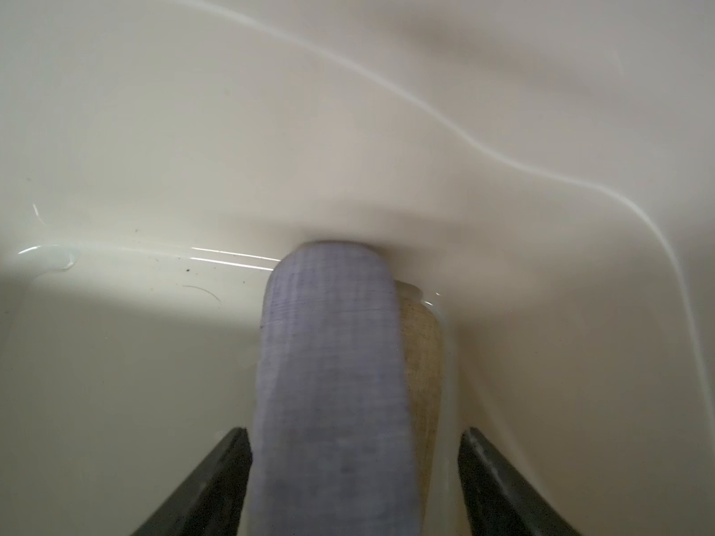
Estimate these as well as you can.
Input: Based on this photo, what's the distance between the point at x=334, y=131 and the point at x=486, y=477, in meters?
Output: A straight line from the point at x=334, y=131 to the point at x=486, y=477 would be 0.090 m long.
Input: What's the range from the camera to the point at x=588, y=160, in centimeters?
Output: Seen from the camera, the point at x=588, y=160 lies at a depth of 6.3 cm.
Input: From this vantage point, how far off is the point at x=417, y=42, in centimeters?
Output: The distance between the lens and the point at x=417, y=42 is 5.2 cm.
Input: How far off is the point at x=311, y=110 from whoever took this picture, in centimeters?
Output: The point at x=311, y=110 sits 6.3 cm from the camera.
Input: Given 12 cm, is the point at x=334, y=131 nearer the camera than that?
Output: yes
